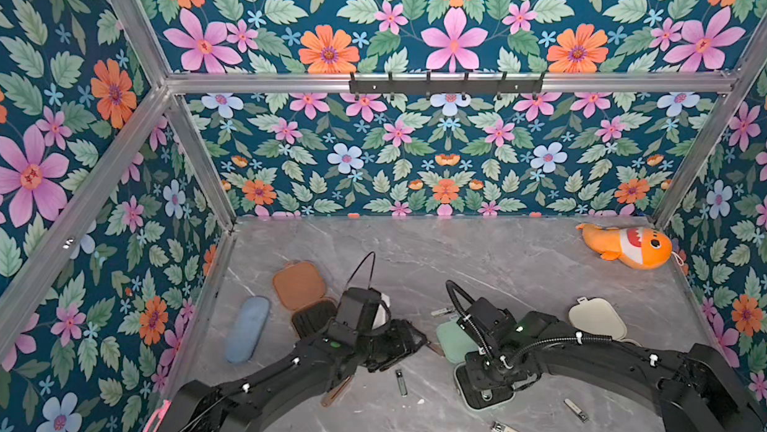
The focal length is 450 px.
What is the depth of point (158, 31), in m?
0.880
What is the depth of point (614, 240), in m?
1.097
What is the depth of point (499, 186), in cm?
119.1
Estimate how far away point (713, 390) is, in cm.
50.8
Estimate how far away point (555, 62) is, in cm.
93.2
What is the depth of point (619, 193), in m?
1.208
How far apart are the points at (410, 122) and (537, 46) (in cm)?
31.3
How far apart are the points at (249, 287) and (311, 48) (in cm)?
55.6
